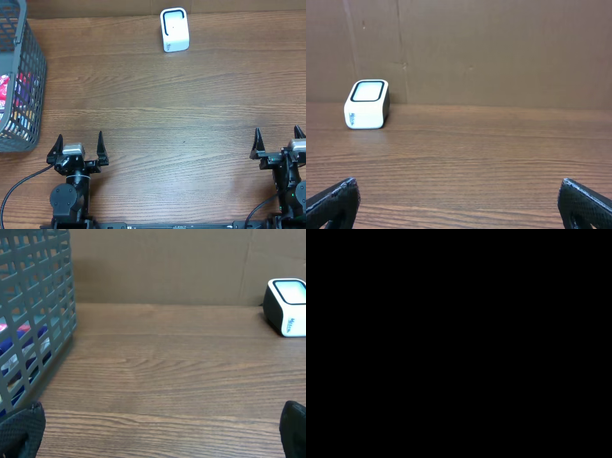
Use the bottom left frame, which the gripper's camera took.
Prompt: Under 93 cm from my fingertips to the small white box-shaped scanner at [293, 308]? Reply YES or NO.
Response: YES.

